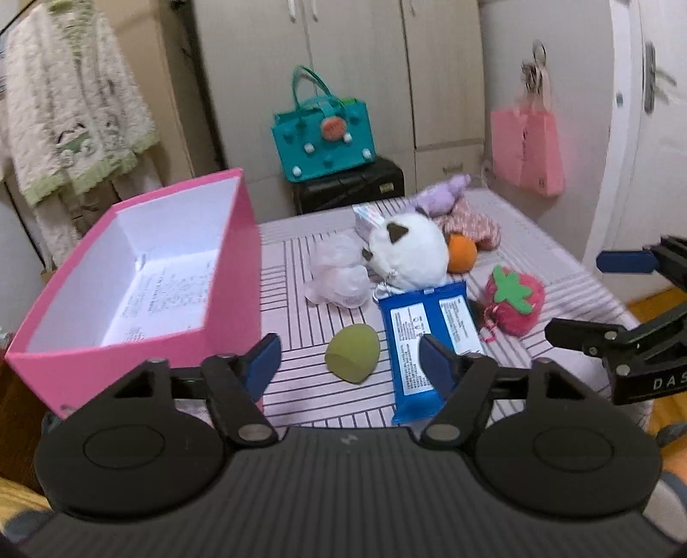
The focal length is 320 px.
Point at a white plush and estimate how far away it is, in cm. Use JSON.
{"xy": [413, 262], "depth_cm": 29.1}
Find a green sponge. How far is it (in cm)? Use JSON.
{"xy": [351, 355], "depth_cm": 23.1}
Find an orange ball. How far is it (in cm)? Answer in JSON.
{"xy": [461, 249], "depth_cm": 32.3}
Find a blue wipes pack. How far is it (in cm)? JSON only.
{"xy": [440, 310], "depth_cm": 27.2}
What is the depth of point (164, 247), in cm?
41.3
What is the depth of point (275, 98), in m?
0.962
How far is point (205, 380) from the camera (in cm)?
8.3
